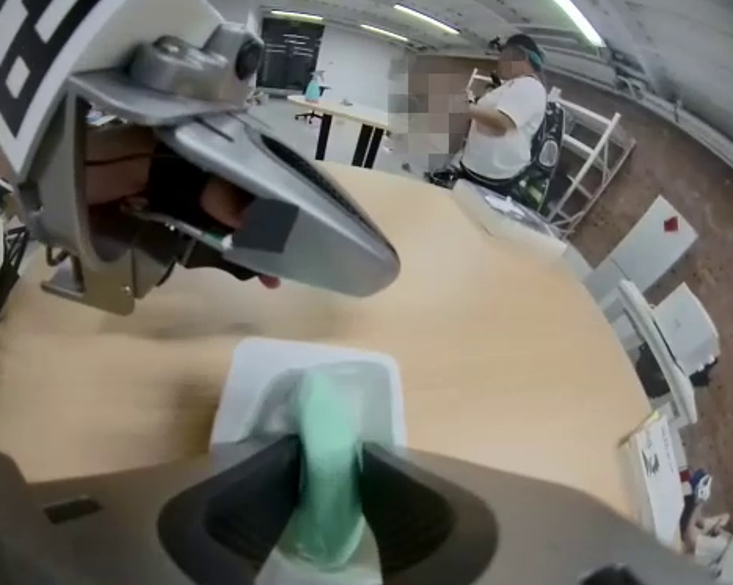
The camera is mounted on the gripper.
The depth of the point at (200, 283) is 7 inches.
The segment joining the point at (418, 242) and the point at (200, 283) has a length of 11 inches.
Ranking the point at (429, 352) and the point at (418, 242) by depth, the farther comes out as the point at (418, 242).
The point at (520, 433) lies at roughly 7 inches from the camera.
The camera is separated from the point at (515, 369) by 9 inches.
